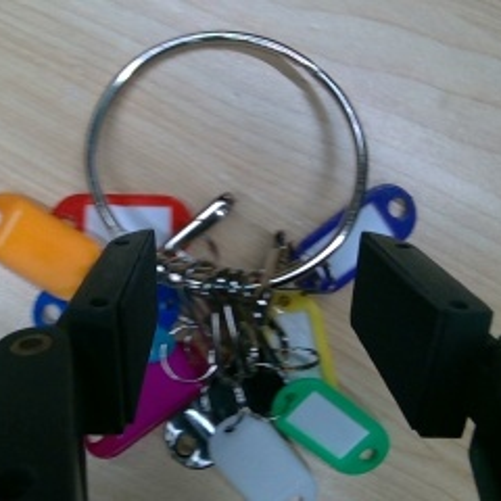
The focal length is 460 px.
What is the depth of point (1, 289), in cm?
15.2
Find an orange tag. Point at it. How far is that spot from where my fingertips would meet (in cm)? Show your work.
Where the fingertips would meet: at (254, 276), depth ≈ 11.2 cm
Orange tag: at (26, 239), depth ≈ 14.5 cm
Forward = object depth - fingertip depth = 14.5 - 11.2 = 3.3 cm
Right of the fingertips ≈ -7.0 cm
Down from the fingertips ≈ -1.0 cm
Total distance = √(forward² + right² + down²) = √(3.3² + (-7.0)² + (-1.0)²) = 7.8 cm
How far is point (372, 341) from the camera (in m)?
0.10
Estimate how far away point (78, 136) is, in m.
0.15
